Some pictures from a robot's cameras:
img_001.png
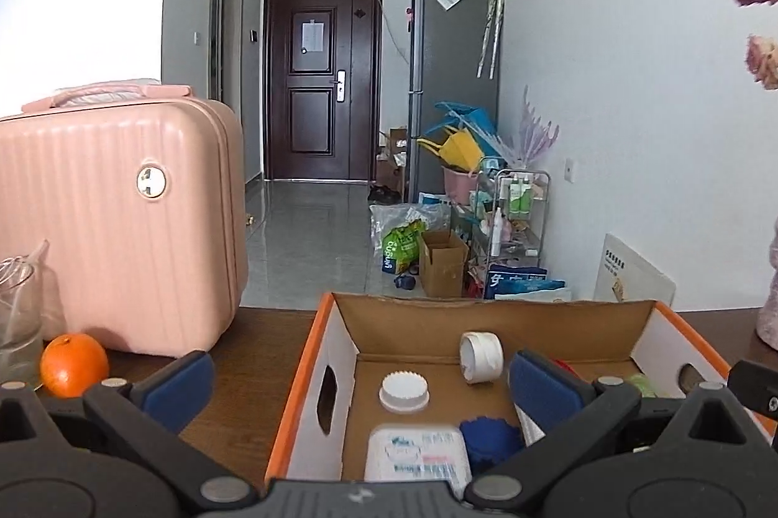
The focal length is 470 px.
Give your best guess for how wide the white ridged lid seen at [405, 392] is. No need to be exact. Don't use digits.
Four centimetres.
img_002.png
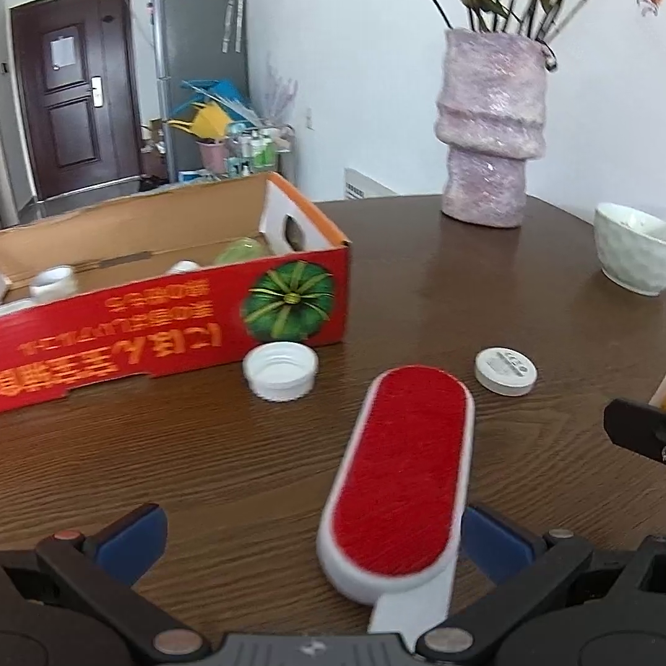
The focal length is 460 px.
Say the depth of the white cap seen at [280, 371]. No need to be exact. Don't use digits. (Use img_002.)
Twenty-six centimetres.
